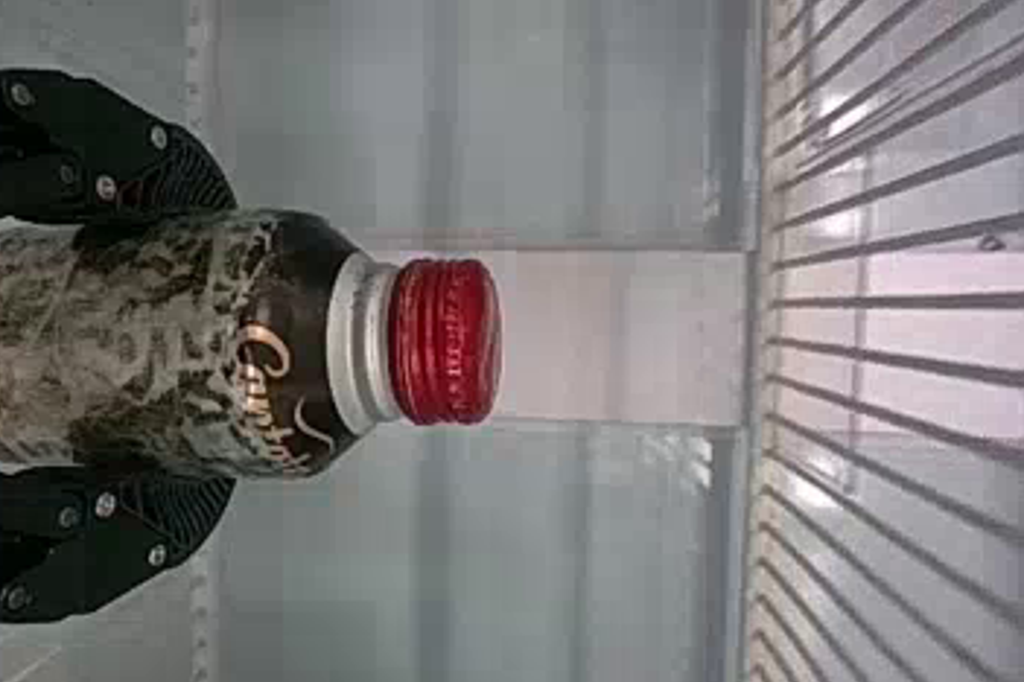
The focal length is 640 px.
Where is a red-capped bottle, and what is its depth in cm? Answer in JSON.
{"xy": [199, 345], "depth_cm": 12.2}
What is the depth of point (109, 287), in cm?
13.2
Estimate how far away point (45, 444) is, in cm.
14.0
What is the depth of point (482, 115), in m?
0.32
